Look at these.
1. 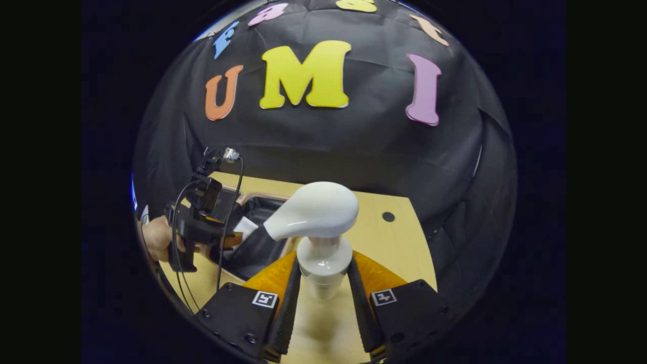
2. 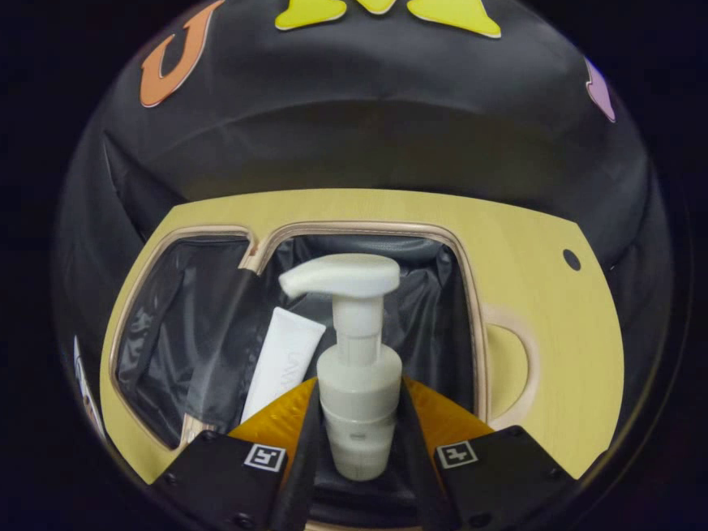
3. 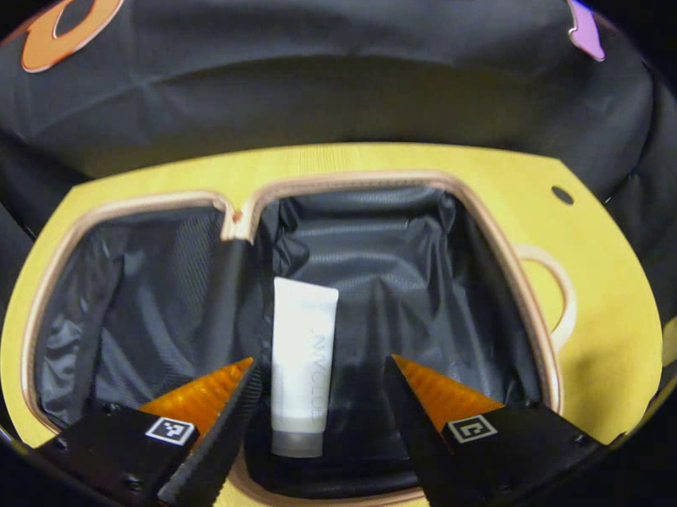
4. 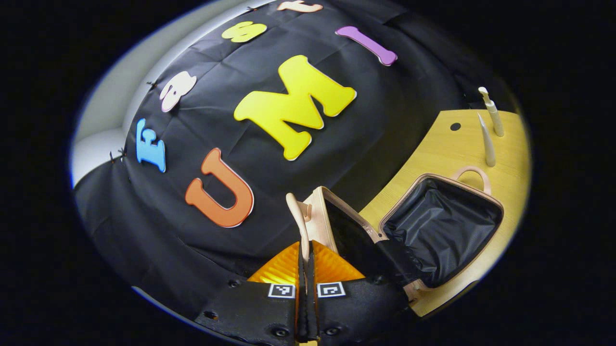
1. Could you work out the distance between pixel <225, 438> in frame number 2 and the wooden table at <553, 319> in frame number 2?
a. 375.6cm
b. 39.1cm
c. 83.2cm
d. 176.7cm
b
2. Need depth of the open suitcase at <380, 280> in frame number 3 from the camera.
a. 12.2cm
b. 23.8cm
b
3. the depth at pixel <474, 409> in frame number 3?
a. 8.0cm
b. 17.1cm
a
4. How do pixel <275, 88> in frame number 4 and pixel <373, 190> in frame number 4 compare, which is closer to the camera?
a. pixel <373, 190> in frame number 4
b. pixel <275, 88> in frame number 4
b
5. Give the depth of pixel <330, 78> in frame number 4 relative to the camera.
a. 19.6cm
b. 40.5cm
b
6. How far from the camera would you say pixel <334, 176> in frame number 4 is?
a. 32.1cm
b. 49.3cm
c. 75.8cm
b
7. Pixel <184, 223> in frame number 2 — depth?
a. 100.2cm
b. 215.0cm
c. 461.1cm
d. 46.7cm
d
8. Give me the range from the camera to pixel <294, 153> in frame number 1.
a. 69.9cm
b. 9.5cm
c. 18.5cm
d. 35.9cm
a
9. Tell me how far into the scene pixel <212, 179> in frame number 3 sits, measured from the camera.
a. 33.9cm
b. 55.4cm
a
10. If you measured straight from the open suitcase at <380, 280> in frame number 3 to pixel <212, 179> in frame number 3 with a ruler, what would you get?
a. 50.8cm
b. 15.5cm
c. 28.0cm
c
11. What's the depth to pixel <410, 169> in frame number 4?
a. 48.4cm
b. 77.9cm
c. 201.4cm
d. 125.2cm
a
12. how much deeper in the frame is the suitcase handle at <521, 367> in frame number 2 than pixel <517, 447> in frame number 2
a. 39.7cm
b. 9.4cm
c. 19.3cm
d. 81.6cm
c
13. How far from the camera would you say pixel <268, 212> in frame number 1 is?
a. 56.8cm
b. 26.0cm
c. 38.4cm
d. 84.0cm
a
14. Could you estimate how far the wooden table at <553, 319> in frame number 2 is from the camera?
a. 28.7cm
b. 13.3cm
a
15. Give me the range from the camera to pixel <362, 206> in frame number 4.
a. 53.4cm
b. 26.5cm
a
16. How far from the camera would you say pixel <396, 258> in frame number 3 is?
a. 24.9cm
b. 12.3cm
a
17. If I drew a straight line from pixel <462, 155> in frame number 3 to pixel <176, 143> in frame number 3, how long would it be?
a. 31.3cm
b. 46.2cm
b
